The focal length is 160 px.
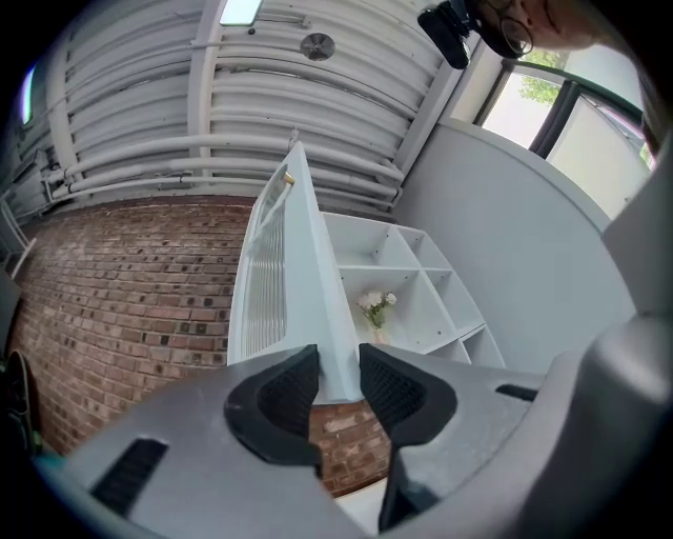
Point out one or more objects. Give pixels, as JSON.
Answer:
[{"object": "door", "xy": [305, 284]}]

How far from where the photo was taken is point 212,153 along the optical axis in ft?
3.225

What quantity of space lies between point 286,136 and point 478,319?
74.44 inches

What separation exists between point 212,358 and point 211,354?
1.7 cm

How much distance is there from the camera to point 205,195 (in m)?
1.010

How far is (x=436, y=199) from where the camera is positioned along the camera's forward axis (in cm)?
114.8

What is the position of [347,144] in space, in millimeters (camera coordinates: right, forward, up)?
(86, 1328, 1208)

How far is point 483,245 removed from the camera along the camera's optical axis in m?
0.817

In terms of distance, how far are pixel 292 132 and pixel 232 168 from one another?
1.667 feet

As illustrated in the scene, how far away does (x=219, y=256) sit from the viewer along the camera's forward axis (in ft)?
2.392

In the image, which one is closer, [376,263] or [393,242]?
[393,242]

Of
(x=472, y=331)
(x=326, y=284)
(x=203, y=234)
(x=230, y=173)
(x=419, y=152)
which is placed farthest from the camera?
(x=419, y=152)

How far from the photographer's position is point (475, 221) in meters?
0.853

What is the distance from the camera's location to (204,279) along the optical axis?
62.7 cm

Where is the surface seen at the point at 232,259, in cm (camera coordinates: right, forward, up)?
(-55.7, 74.6, 4.4)

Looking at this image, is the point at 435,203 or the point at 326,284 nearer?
the point at 326,284

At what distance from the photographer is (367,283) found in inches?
25.09

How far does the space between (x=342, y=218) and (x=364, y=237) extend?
0.188 meters
